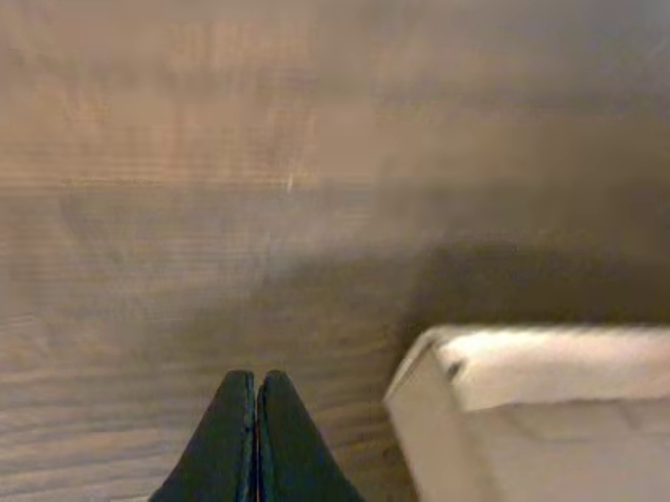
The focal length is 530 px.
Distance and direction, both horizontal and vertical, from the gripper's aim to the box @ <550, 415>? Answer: Right: 11.1 cm, down: 9.0 cm
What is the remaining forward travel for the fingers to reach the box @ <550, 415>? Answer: 7.8 cm
